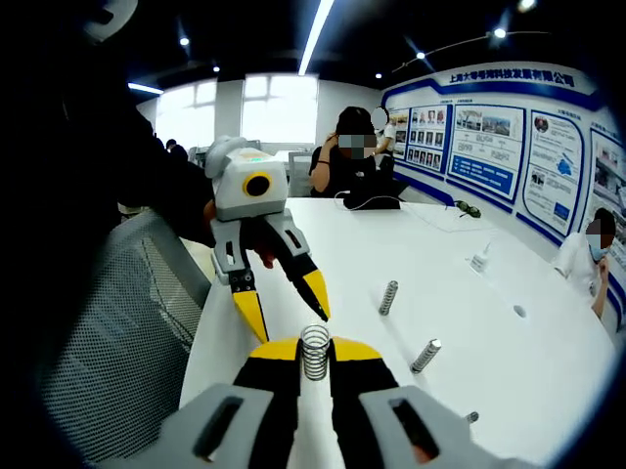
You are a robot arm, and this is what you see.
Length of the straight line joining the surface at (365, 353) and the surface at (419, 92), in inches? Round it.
About 160 inches.

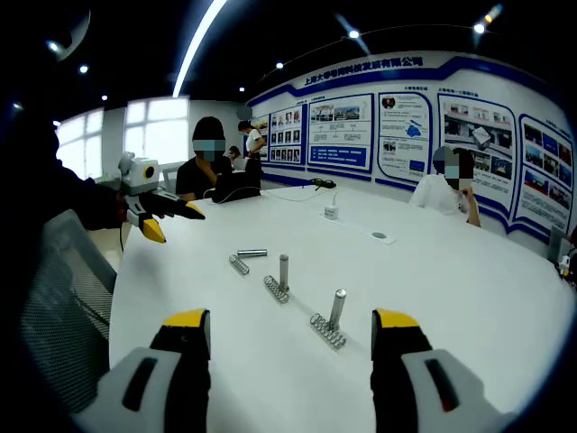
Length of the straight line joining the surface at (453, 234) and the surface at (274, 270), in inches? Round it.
About 25 inches.

